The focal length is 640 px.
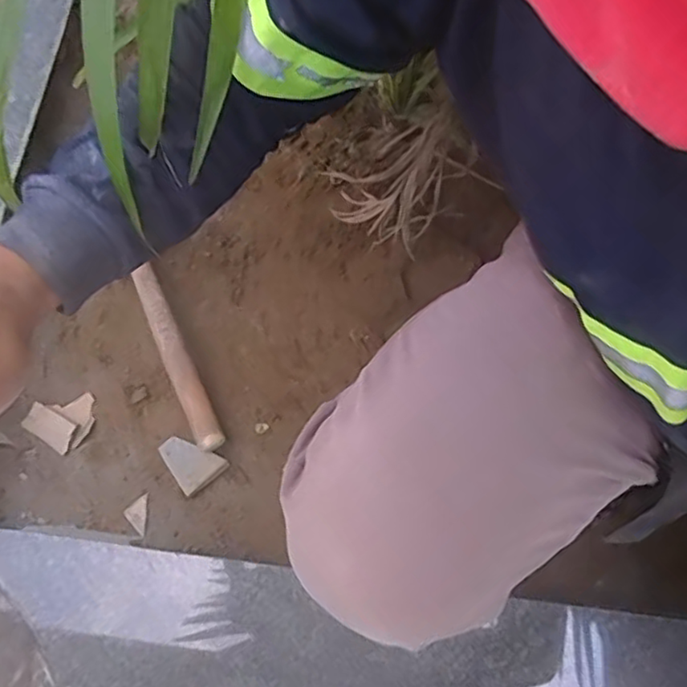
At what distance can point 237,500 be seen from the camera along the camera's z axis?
0.724m

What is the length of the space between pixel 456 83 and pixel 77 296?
0.232 m

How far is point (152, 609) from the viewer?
593 mm

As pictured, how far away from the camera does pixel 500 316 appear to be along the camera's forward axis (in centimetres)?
37.1

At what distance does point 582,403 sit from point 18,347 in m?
0.295

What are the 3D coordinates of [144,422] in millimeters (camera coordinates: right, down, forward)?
(-244, 97, 783)

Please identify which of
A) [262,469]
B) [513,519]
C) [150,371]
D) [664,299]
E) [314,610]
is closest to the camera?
[664,299]

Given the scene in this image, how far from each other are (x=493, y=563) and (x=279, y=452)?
1.441 feet

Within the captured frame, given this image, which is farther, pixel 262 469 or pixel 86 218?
pixel 262 469

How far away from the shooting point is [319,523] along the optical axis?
307 millimetres

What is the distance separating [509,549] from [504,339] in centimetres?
11.4

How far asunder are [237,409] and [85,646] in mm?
290

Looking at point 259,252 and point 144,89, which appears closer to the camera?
point 144,89

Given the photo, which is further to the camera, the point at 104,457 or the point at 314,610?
the point at 104,457

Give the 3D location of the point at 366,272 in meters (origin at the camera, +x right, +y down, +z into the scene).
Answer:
(0.027, -0.085, 0.762)

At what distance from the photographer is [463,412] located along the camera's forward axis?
337 millimetres

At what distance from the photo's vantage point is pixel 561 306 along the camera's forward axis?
14.57 inches

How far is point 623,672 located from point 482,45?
545mm

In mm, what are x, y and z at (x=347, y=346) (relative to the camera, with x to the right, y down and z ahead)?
(4, 3, 747)

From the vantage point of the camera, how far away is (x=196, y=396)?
2.401 feet

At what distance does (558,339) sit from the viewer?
36.4 centimetres

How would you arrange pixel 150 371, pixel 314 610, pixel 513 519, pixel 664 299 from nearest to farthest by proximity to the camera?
1. pixel 664 299
2. pixel 513 519
3. pixel 314 610
4. pixel 150 371

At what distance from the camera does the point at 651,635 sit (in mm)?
568
